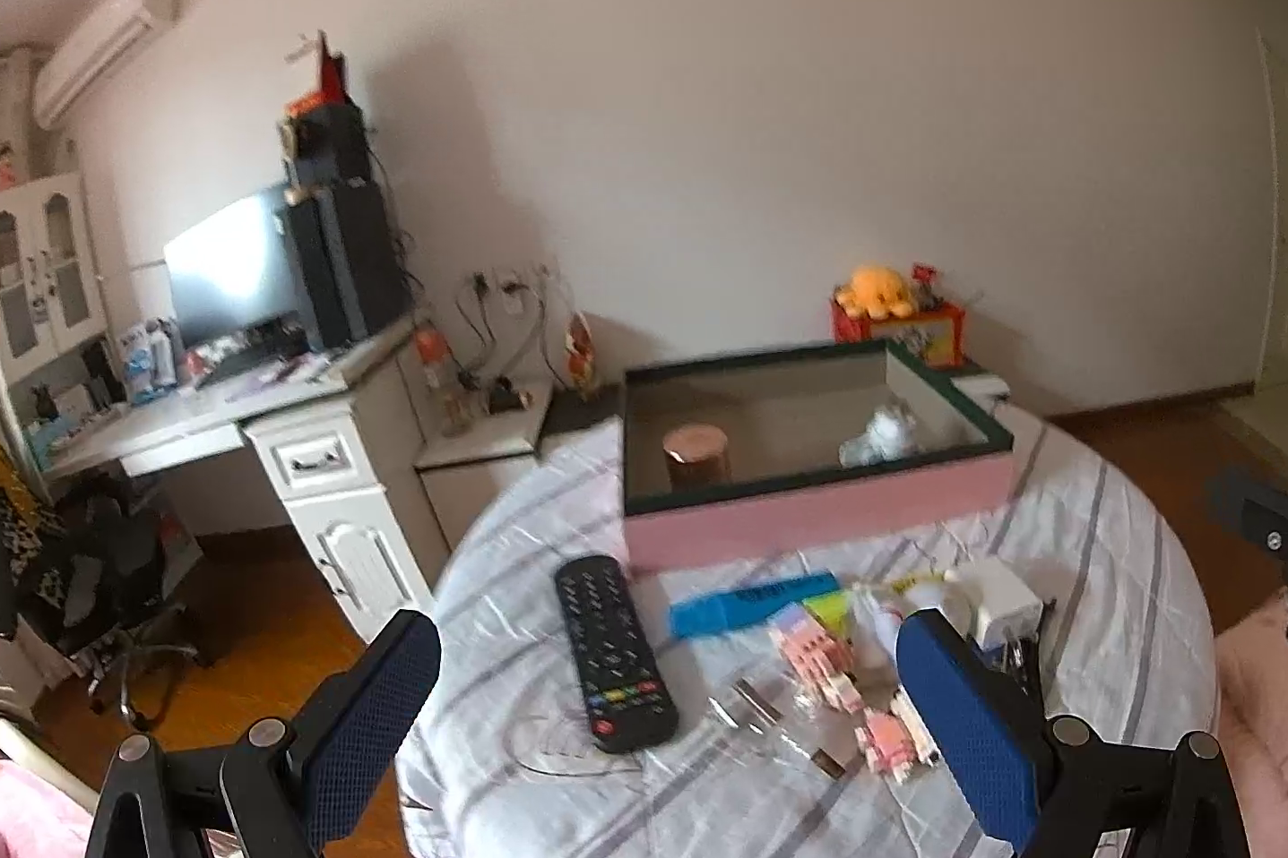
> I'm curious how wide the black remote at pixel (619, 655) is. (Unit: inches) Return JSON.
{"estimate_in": 1.6}
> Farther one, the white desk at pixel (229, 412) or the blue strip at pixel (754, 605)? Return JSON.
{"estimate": "white desk"}
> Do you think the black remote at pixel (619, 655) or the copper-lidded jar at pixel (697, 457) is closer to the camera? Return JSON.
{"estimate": "black remote"}
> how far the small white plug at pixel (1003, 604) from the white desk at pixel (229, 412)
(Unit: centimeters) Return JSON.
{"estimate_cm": 129.5}
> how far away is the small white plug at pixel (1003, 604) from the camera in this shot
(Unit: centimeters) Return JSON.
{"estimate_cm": 23.8}
